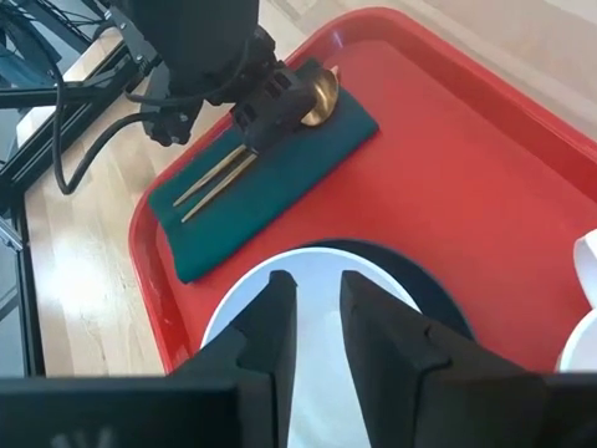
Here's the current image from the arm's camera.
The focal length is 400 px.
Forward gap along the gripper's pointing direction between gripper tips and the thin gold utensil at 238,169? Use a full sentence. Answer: For the fingertips to be even with the thin gold utensil at 238,169, the arm must advance 30.6 cm.
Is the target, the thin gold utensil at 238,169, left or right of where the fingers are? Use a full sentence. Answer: For alignment with the thin gold utensil at 238,169, the direction of travel is left.
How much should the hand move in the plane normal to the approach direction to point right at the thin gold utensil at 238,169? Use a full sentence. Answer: The sideways and vertical offset from the gripper's axis to the thin gold utensil at 238,169 is 5.6 cm to the left and 3.7 cm down.
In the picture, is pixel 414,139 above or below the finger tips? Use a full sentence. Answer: Pixel 414,139 appears above the finger tips in the picture.
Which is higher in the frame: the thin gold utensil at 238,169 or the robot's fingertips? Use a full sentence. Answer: The thin gold utensil at 238,169 is higher in the frame.
